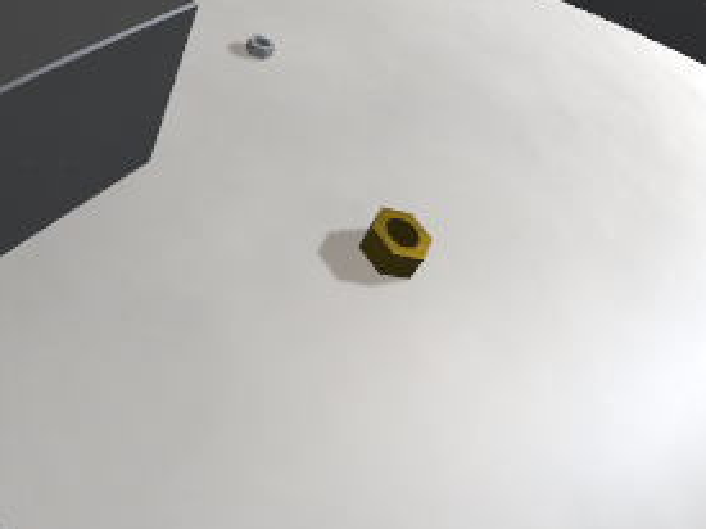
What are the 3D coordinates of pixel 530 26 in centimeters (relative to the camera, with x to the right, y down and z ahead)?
(11.5, -14.0, 43.1)

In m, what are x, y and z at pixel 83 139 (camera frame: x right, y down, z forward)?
(-0.066, -0.031, 0.172)

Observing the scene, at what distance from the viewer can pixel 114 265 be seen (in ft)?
0.616

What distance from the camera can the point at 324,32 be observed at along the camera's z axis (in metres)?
0.317

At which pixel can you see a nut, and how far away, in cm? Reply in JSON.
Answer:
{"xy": [388, 252], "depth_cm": 22.5}

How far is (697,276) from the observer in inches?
13.00

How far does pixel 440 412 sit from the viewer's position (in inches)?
8.17

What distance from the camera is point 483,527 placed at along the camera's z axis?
7.47 inches

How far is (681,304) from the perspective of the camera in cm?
30.7

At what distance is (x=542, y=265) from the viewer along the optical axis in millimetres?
274

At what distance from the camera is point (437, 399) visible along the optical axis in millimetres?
210

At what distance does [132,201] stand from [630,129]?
302mm
